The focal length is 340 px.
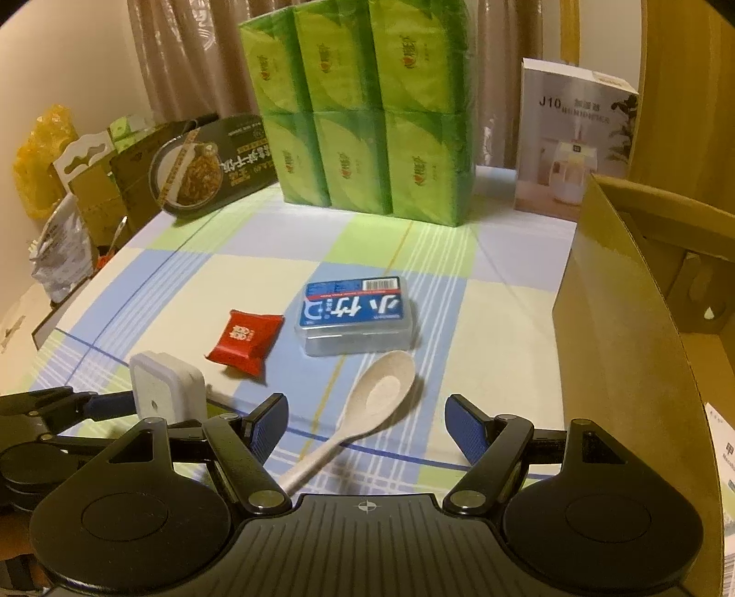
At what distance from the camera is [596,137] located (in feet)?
0.877

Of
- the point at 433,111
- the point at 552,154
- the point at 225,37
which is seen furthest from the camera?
the point at 225,37

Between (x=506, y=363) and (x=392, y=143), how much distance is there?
9.43 inches

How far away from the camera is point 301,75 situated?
0.976ft

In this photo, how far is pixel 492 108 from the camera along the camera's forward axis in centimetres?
101.0

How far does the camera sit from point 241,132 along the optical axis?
43.4cm

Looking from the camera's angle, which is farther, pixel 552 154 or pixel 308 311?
pixel 552 154

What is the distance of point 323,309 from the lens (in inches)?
9.78

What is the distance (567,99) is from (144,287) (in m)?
0.519

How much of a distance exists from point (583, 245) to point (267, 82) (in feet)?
1.187

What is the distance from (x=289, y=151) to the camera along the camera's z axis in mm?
379

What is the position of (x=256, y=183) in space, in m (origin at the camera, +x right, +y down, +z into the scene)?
(-0.167, -0.203, 0.478)

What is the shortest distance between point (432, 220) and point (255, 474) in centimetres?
34.6

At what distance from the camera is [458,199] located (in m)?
0.336

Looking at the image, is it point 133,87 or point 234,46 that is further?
point 133,87

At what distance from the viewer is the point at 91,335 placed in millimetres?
305

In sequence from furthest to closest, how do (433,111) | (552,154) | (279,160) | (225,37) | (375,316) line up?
1. (225,37)
2. (279,160)
3. (552,154)
4. (433,111)
5. (375,316)

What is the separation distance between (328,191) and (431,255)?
0.542 feet

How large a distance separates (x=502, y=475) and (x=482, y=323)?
210 millimetres

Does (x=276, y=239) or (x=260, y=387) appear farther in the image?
(x=276, y=239)

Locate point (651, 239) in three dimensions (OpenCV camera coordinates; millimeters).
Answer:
(201, -55, 176)

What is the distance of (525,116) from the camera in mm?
293

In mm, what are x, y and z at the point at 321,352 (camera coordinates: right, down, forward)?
(-33, 26, 255)
